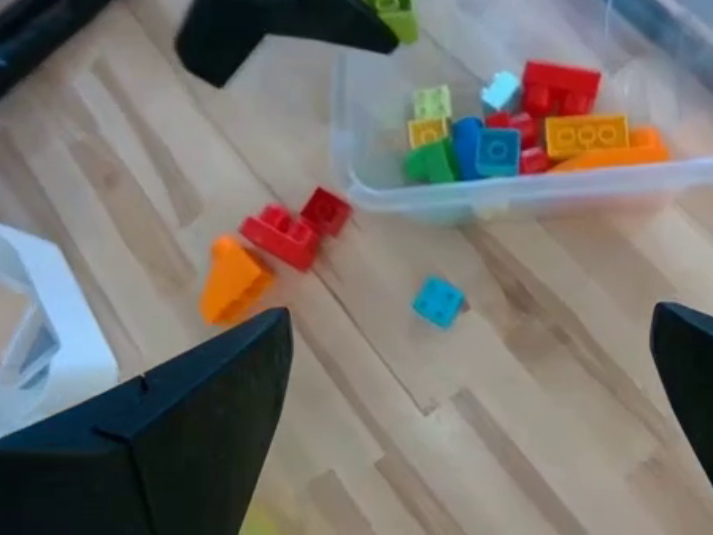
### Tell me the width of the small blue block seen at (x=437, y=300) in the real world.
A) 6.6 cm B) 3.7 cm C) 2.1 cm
B

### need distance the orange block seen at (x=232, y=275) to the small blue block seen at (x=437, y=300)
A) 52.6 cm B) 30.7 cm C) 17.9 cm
C

